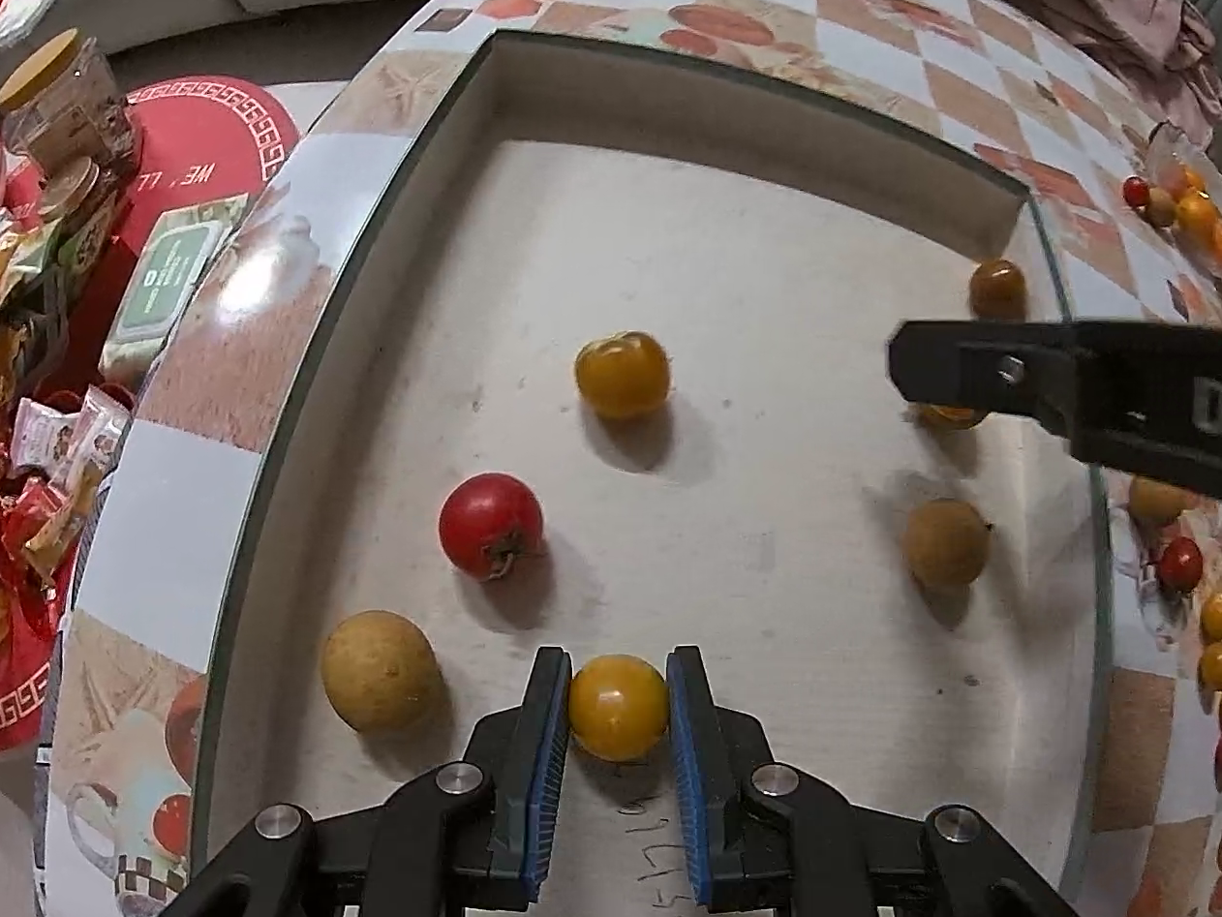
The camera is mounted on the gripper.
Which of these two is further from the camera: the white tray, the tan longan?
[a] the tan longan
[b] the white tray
[b] the white tray
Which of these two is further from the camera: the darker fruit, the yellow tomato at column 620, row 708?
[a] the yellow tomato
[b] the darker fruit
[b] the darker fruit
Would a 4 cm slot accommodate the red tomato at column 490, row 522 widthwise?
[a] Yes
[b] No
[a] Yes
